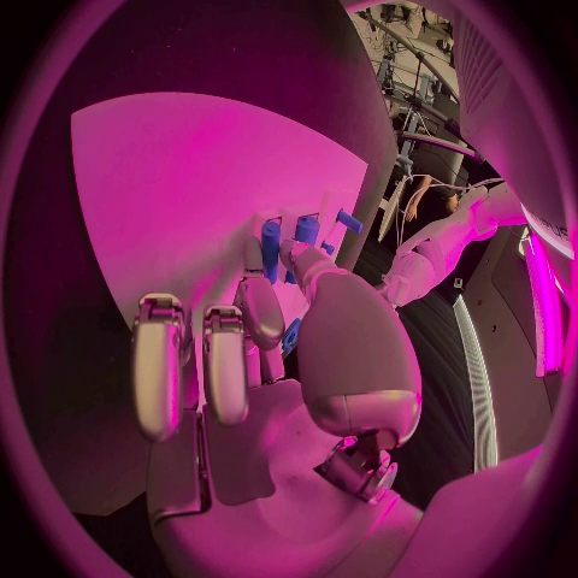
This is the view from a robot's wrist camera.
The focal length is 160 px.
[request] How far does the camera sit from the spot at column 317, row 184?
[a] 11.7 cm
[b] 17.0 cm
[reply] b
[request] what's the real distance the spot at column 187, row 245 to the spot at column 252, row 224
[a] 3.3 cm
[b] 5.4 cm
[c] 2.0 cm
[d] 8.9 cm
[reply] b
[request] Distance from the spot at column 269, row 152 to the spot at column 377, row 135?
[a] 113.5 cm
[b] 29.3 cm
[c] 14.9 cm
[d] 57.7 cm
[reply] b
